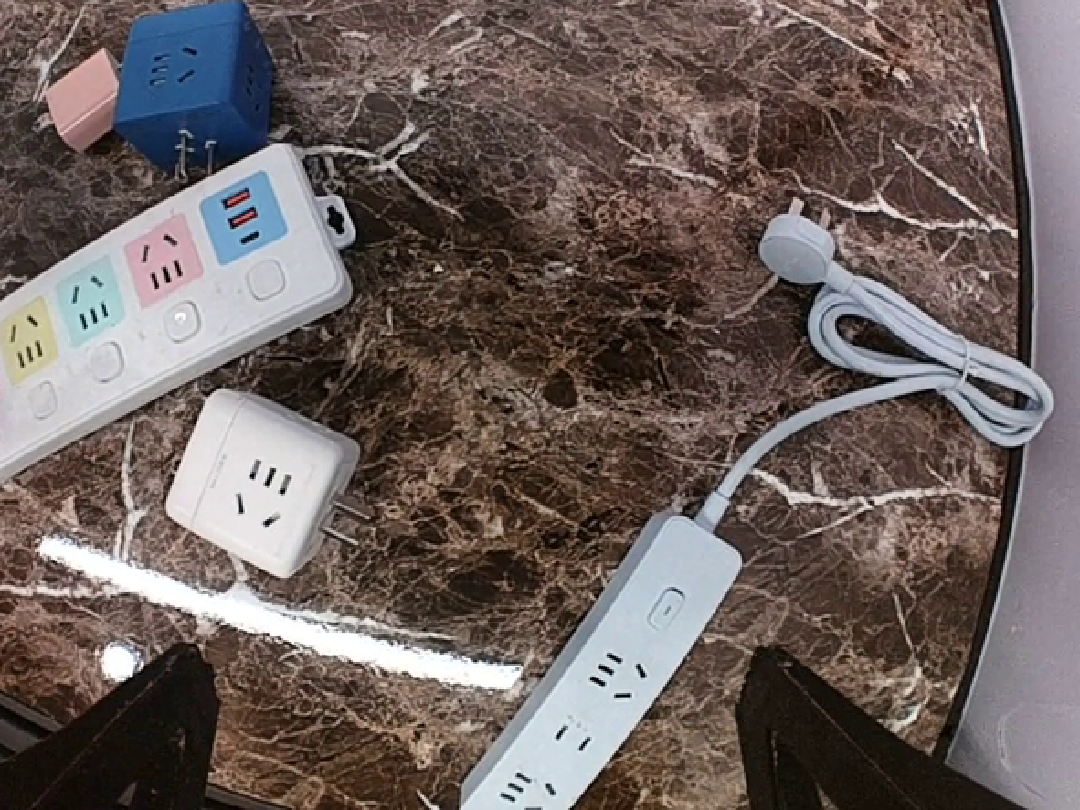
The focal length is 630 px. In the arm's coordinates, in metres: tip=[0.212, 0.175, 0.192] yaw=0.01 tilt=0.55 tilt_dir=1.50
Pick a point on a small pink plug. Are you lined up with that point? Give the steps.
Small pink plug: pixel (83, 97)
Where the gripper would land: (462, 532)
Offset right in the image ≈ -0.200 m
Offset up in the image ≈ 0.213 m
Image right, in the arm's axes = (cos(yaw), sin(yaw)) = (cos(0.01), sin(0.01)) = (1.000, 0.010)
Image up, in the arm's axes = (-sin(yaw), cos(yaw)) = (-0.010, 1.000)
Move = offset right × image right + offset up × image up = -0.200 × (1.000, 0.010) + 0.213 × (-0.010, 1.000) = (-0.202, 0.211) m
Target = tip + move = (0.212, 0.175) + (-0.202, 0.211) = (0.010, 0.386) m
Distance to move = √((-0.202)² + 0.211²) = 0.292 m
Lined up (within 0.02 m)? 0.292 ≥ 0.02, so no
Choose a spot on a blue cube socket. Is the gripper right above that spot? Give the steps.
Blue cube socket: pixel (196, 68)
Where the gripper would land: (462, 532)
Offset right in the image ≈ -0.116 m
Offset up in the image ≈ 0.197 m
Image right, in the arm's axes = (cos(yaw), sin(yaw)) = (cos(0.01), sin(0.01)) = (1.000, 0.010)
Image up, in the arm's axes = (-sin(yaw), cos(yaw)) = (-0.010, 1.000)
Move = offset right × image right + offset up × image up = -0.116 × (1.000, 0.010) + 0.197 × (-0.010, 1.000) = (-0.118, 0.196) m
Target = tip + move = (0.212, 0.175) + (-0.118, 0.196) = (0.094, 0.371) m
Distance to move = √((-0.118)² + 0.196²) = 0.229 m
Lined up (within 0.02 m)? 0.229 ≥ 0.02, so no
